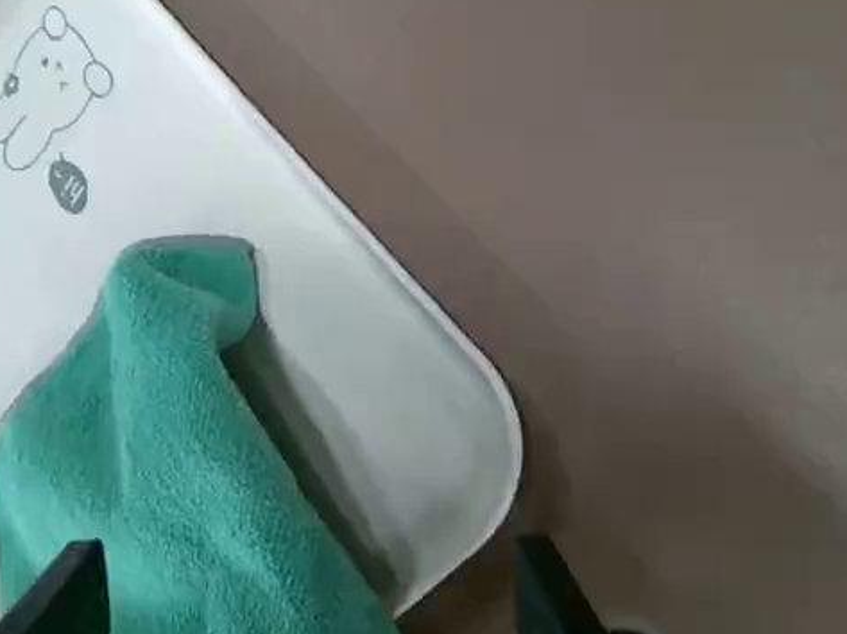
Operator: Compute the distance along the gripper's forward axis from the finger tips to the green cloth at (248, 618).
Robot: 11 mm
Operator: Which side of the fingers is the green cloth at (248, 618) on, and how far over?
Robot: 18 mm left
